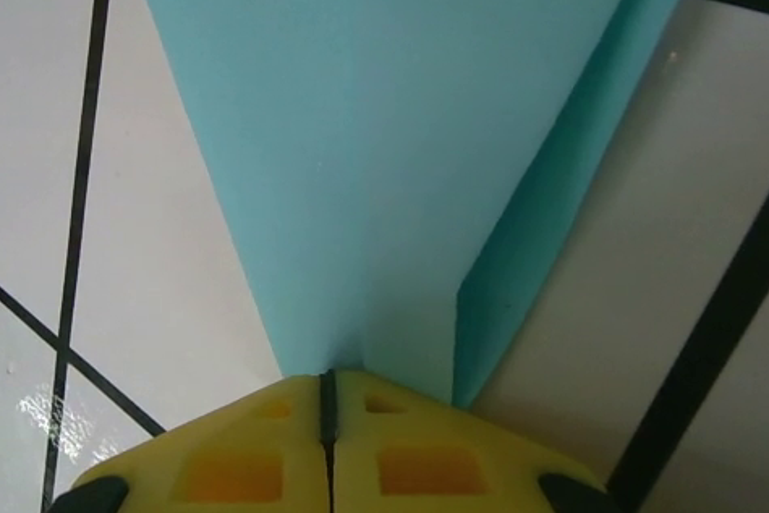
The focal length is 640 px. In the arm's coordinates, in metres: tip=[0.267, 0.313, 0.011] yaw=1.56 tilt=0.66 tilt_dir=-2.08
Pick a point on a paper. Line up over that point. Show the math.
Paper: pixel (400, 23)
Going straight down, the gripper lands at: (339, 402)
Error right in the image ~ 0.012 m
Error up in the image ~ 0.054 m
Image right, in the arm's axes = (cos(yaw), sin(yaw)) = (cos(1.56), sin(1.56)) = (0.011, 1.000)
Image up, in the arm's axes = (-sin(yaw), cos(yaw)) = (-1.000, 0.011)
Move = error right * image right + error up * image up = 0.012 * (0.011, 1.000) + 0.054 * (-1.000, 0.011) = (-0.054, 0.013) m
Goal = tip + move = (0.267, 0.313) + (-0.054, 0.013) = (0.213, 0.326) m
Distance to move = sqrt((-0.054)**2 + 0.013**2) = 0.056 m
Lined up before moving (within 0.02 m)? 0.056 >= 0.02, so no
